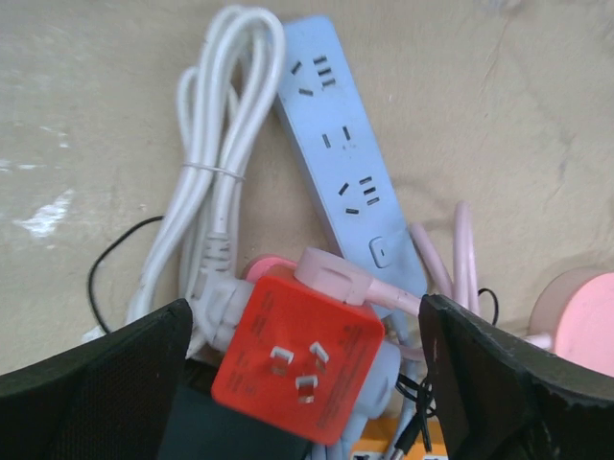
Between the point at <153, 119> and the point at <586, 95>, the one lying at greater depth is the point at <586, 95>.
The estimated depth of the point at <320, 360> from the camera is 17.4 centimetres.
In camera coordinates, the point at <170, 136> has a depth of 23.3 centimetres.
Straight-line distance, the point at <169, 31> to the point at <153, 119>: 4.9 centimetres.
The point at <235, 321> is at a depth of 18.5 centimetres.
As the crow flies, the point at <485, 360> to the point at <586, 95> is 30.4 centimetres.
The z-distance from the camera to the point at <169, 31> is 22.9 centimetres.
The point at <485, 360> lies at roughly 9.2 centimetres from the camera.
